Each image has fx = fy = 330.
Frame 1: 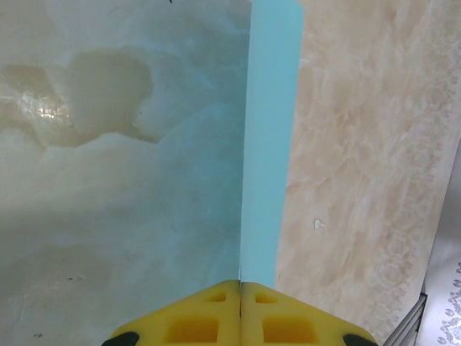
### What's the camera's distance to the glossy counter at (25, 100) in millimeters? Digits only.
82

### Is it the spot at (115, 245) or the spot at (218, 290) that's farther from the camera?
spot at (115, 245)

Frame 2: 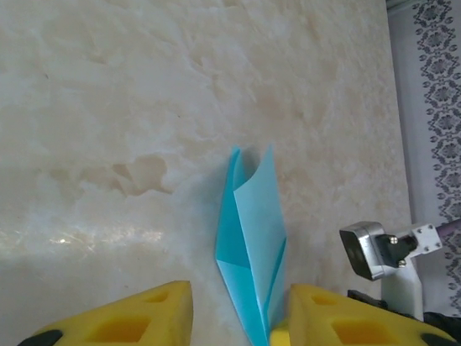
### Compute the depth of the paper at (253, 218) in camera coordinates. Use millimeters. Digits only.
242

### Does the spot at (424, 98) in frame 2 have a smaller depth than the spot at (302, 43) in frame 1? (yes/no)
no

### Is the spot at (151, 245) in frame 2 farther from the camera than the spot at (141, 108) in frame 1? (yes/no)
yes

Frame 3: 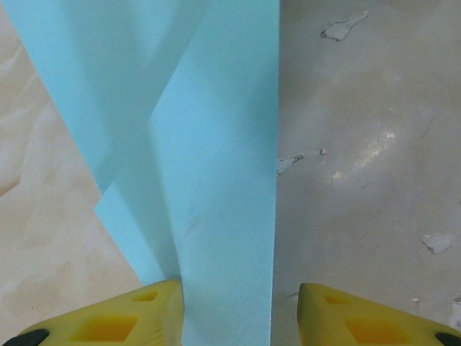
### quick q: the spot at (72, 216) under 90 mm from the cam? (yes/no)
no

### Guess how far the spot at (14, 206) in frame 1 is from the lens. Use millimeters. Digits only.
85

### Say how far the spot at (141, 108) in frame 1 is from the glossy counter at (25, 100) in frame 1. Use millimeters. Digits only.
32

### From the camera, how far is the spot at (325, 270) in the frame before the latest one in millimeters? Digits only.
373

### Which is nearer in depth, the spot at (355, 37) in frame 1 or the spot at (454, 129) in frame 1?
spot at (355, 37) in frame 1

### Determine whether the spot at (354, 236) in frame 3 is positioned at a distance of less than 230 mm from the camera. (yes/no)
yes

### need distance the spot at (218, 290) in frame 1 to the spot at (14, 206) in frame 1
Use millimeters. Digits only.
56

